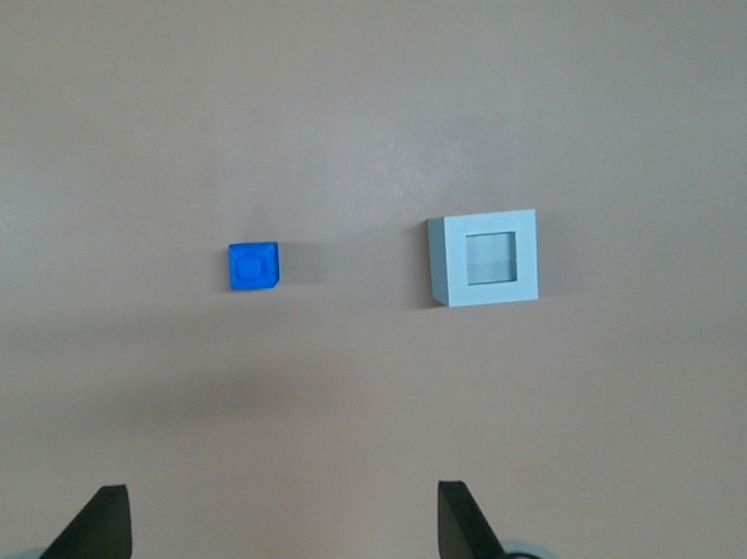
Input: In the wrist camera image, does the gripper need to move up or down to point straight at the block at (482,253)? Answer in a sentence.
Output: Shift up, then it points at the block at (482,253).
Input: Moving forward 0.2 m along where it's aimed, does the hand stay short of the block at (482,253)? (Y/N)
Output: Y
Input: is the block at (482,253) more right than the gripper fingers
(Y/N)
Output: Y
